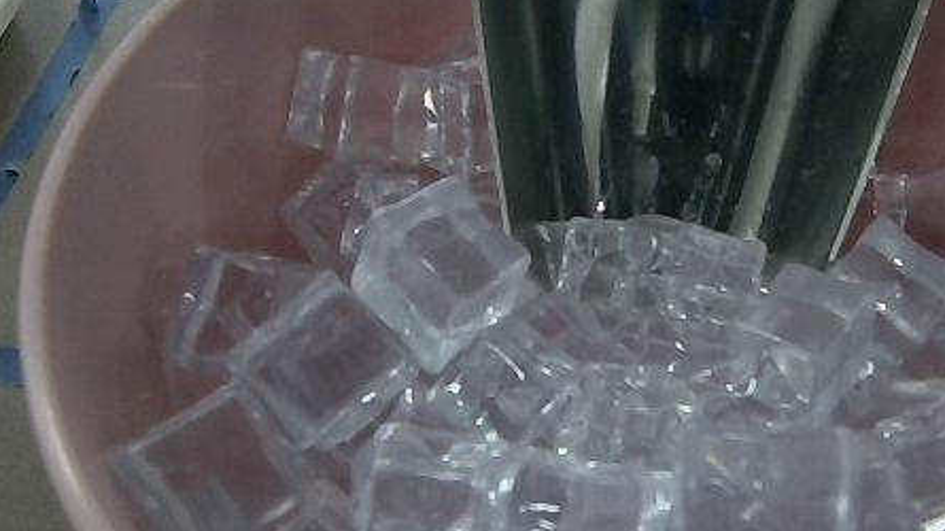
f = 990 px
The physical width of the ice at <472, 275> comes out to 2.5 centimetres.
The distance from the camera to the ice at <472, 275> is 17.4 centimetres.
